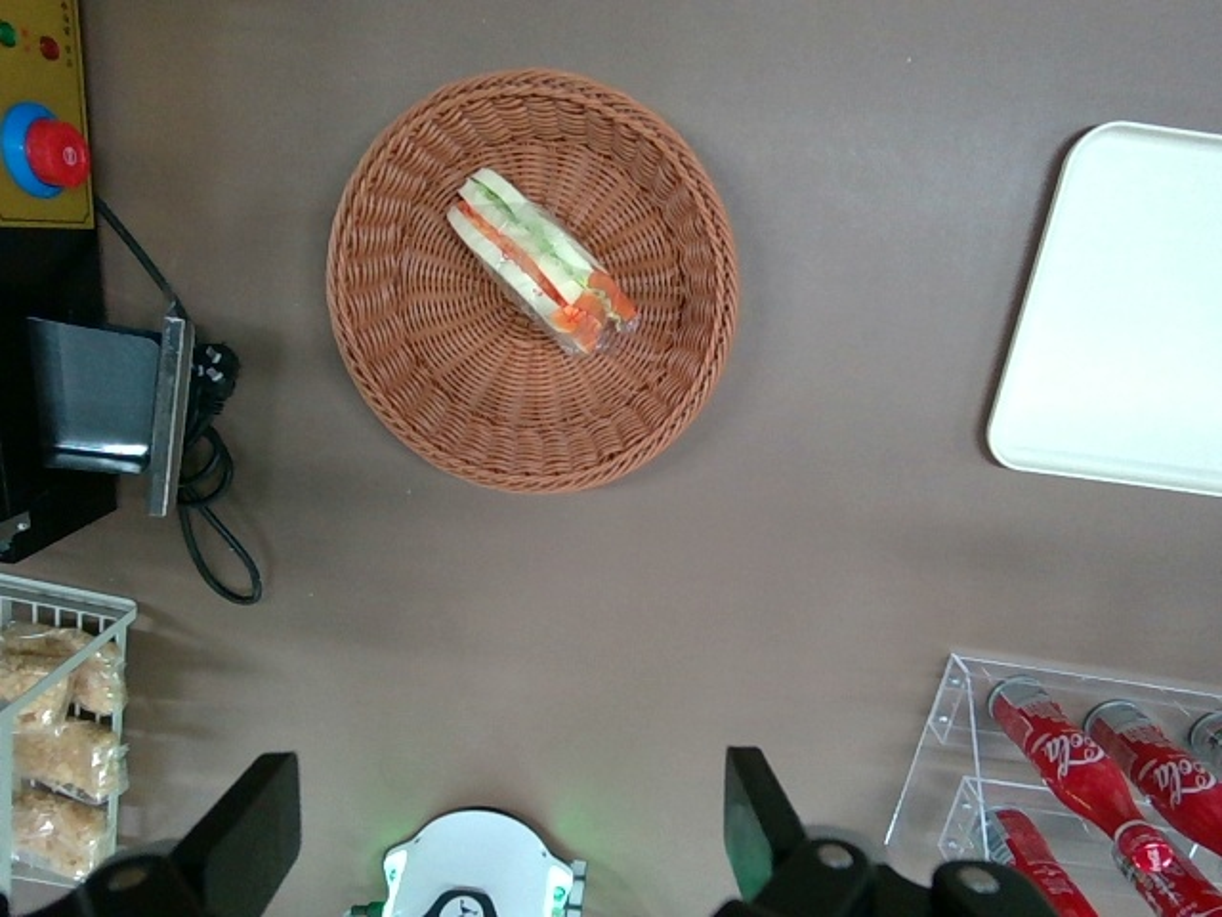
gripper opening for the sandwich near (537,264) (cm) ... 5
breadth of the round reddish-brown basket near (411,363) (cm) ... 29
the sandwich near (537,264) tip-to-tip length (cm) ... 14
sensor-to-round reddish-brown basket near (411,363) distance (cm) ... 57
